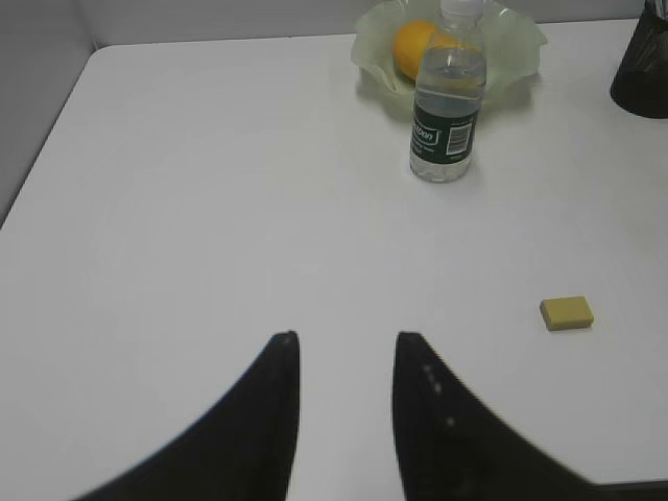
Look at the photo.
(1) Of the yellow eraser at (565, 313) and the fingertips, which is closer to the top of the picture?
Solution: The yellow eraser at (565, 313).
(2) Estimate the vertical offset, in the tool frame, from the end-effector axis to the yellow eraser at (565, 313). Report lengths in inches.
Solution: Down 4.7in.
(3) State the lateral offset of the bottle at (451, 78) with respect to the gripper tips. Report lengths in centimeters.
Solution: Right 9.1cm.
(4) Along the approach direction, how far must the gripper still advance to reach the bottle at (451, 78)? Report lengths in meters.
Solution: Around 0.338m.
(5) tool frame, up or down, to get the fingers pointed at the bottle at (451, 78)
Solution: Up.
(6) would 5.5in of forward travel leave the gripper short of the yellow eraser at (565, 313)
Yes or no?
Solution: Yes.
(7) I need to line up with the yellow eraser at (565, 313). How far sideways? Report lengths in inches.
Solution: Right 6.6in.
